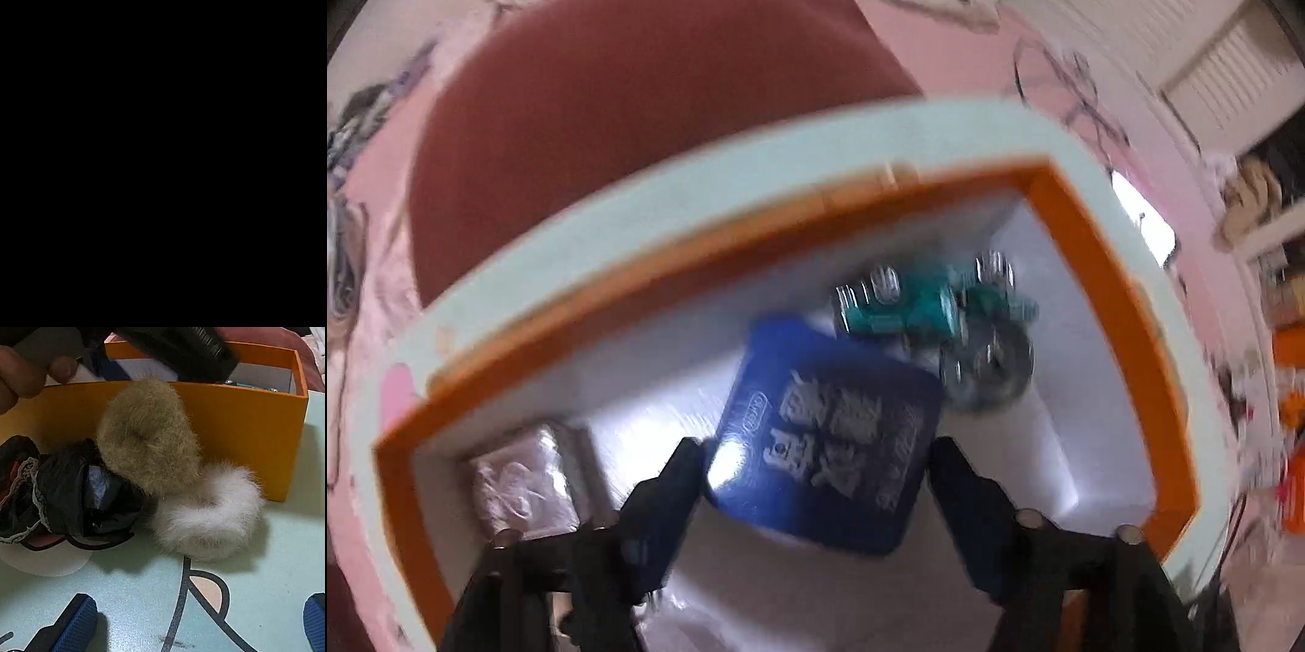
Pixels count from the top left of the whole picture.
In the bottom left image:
is the tan fluffy scrunchie located at (149, 442) over 20 mm wide
(yes/no)
Yes.
